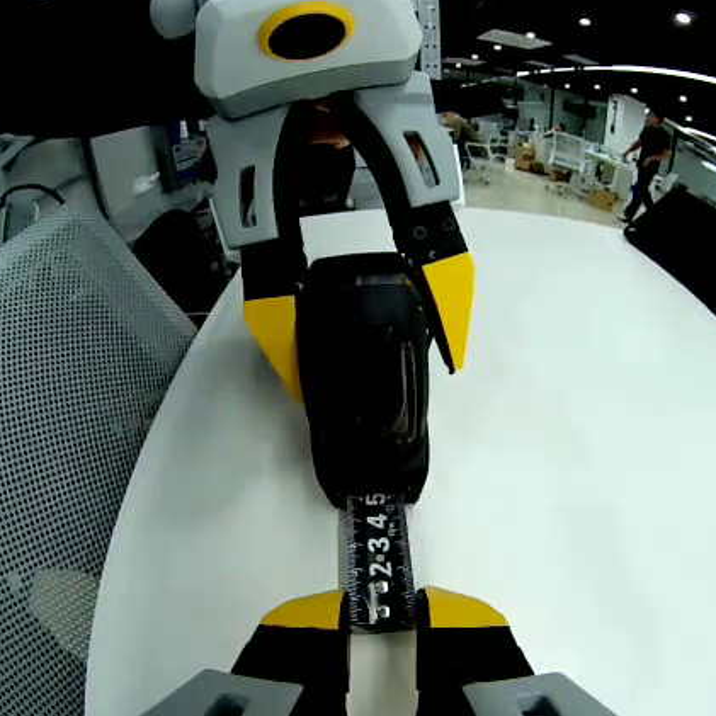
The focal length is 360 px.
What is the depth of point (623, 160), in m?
2.754
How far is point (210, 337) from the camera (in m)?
0.251
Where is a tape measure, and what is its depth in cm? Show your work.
Location: (375, 517)
Edges: (346, 565), (411, 560)
Size in the image = √((411 − 346)² + (565 − 560)²) = 65 px
Physical size ≈ 2.3 cm
Depth = focal length × physical size ÷ size in the image = 360 × 2.3 ÷ 65 = 12.7 cm
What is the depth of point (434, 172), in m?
0.115
